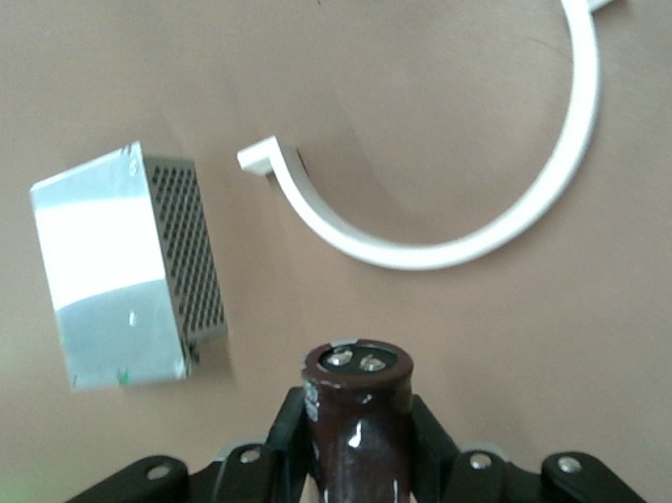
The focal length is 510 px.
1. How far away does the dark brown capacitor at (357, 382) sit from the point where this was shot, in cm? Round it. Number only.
12
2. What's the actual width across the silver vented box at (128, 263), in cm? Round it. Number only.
10
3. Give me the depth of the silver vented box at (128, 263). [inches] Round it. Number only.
11
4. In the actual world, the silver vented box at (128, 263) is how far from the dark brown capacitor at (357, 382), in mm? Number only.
213
